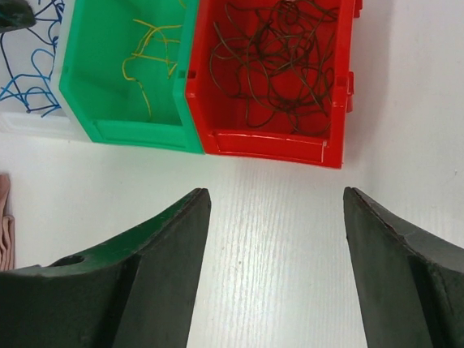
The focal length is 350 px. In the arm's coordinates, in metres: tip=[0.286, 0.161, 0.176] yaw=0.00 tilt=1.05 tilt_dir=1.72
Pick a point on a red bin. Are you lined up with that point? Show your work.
Red bin: at (276, 143)
Where the gripper would land if it went straight down: (325, 200)
Offset right in the image ≈ -0.032 m
Offset up in the image ≈ 0.044 m
Image right, in the arm's axes = (cos(yaw), sin(yaw)) = (cos(0.00), sin(0.00)) = (1.000, 0.000)
Image up, in the arm's axes = (-sin(yaw), cos(yaw)) = (0.000, 1.000)
Move = offset right × image right + offset up × image up = -0.032 × (1.000, 0.000) + 0.044 × (0.000, 1.000) = (-0.032, 0.044) m
Target = tip + move = (0.286, 0.161) + (-0.032, 0.044) = (0.254, 0.205) m
Length of the move = √((-0.032)² + 0.044²) = 0.054 m
Lined up (within 0.02 m)? 0.054 ≥ 0.02, so no
